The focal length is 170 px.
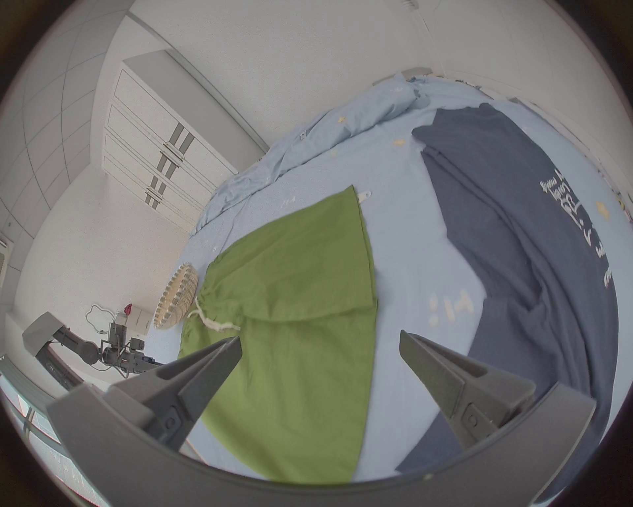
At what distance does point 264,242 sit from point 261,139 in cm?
160.7

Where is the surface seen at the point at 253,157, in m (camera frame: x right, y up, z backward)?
(-0.584, 0.901, -1.428)

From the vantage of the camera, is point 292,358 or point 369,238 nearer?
point 292,358

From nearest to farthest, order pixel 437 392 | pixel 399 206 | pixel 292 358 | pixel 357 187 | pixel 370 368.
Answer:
pixel 437 392
pixel 370 368
pixel 292 358
pixel 399 206
pixel 357 187

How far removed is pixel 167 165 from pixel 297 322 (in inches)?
74.78

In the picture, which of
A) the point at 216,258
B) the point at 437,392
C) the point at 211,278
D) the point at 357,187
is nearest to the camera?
the point at 437,392

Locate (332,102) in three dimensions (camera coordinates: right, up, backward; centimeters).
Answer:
(14.1, 124.6, -112.1)

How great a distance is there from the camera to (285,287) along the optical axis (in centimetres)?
25.9

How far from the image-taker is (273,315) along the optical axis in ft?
0.801

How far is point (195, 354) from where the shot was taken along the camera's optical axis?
6.1 centimetres

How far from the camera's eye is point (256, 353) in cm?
24.8

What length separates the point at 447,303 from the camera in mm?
152

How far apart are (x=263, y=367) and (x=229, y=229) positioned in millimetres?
573

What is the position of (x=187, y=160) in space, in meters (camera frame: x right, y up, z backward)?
(-1.112, 0.807, -1.159)

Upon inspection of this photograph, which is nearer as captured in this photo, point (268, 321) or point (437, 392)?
point (437, 392)

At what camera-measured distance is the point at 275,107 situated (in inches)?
47.19

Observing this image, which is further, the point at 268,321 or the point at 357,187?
the point at 357,187

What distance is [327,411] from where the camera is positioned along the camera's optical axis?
152mm

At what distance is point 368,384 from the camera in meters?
0.150

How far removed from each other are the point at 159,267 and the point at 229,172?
2072 mm

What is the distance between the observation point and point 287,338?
233mm

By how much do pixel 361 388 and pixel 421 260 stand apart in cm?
16.6

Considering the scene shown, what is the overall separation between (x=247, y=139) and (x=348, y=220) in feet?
5.528
